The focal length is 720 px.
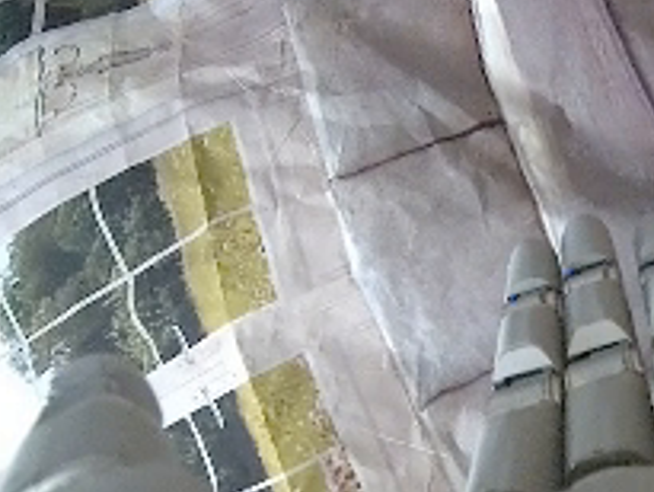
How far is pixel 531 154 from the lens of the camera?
54.3 centimetres

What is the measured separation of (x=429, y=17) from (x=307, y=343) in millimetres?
273

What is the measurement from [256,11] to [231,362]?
0.949ft

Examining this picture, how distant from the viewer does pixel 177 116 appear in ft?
2.139

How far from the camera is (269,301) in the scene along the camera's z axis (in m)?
0.572

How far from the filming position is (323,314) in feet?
1.852

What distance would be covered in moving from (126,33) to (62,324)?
0.807 ft

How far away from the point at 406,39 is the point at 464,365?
0.258 m

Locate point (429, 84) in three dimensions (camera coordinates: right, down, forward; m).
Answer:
(0.087, -0.121, 0.598)

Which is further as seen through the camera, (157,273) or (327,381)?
(157,273)

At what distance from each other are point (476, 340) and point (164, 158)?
28.5 cm

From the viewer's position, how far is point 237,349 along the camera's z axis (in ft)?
1.904

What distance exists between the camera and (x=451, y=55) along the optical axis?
606mm

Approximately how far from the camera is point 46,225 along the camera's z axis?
2.234 feet

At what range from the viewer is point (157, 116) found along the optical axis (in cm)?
65.8

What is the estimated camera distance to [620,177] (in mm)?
520

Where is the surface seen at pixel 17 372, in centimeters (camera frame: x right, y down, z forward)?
(-24.7, 10.2, 71.2)

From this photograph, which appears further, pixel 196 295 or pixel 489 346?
pixel 196 295

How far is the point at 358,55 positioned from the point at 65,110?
0.822 ft

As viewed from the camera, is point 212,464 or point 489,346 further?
point 212,464

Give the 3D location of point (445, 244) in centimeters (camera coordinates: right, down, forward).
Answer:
(9.0, -0.1, 53.9)
